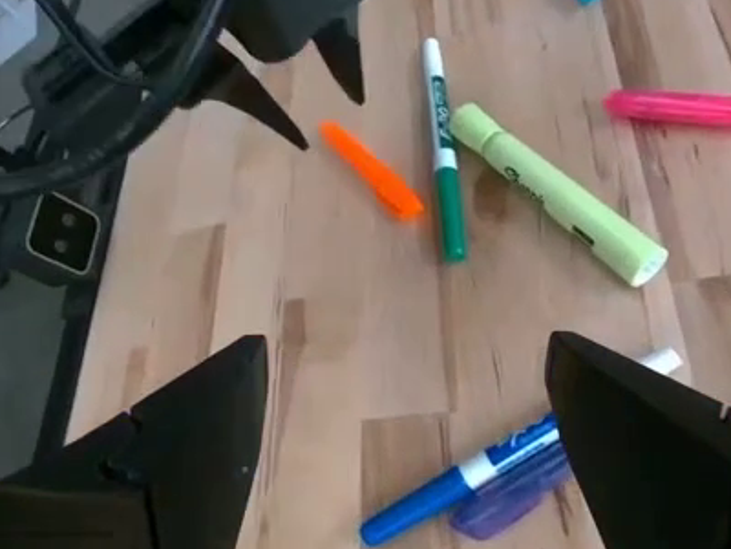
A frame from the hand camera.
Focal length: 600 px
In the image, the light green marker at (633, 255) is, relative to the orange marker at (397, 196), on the right.
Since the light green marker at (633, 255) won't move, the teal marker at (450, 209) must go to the right in the image to meet it.
